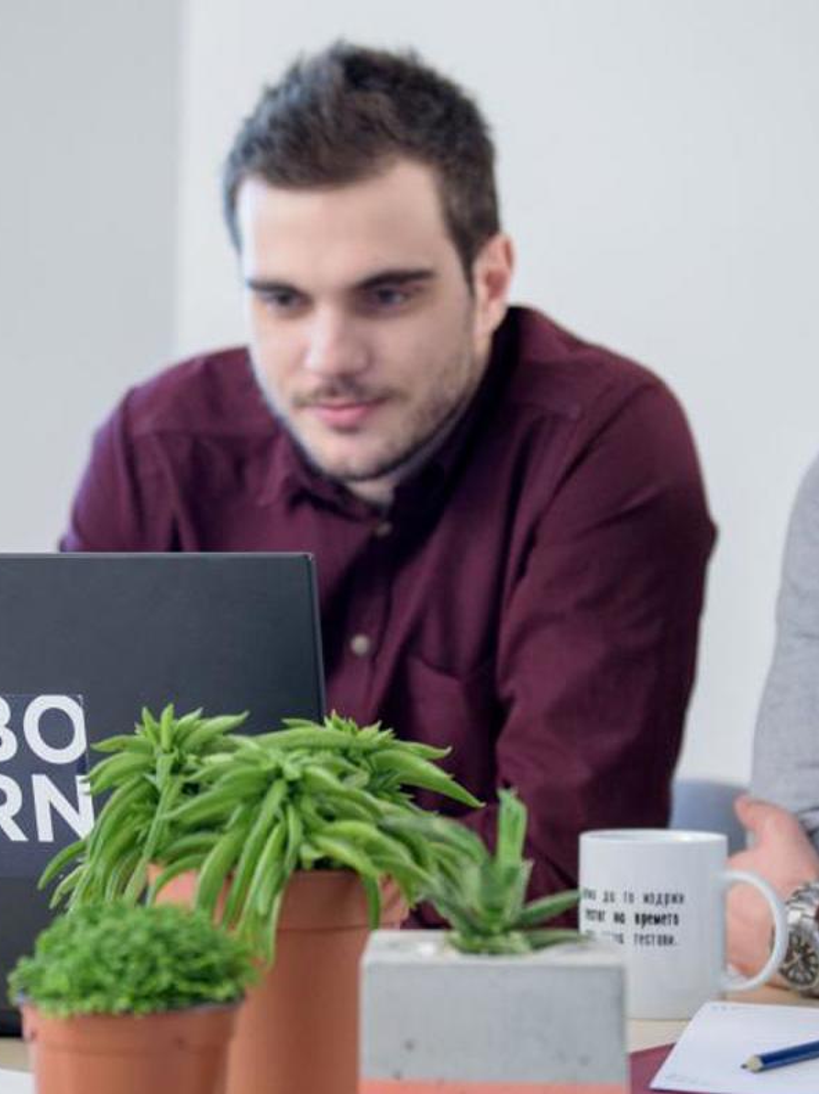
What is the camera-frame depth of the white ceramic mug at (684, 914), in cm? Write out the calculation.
Edge pixels: (578, 924), (788, 924)
Physical span across the view ≈ 12.0 cm
Span in the image = 788 - 578 = 210 px
Focal length ≈ 2120 px
Distance from the camera = focal length · physical span / span in the image = 2120 · 12.0 / 210 = 121.1 cm
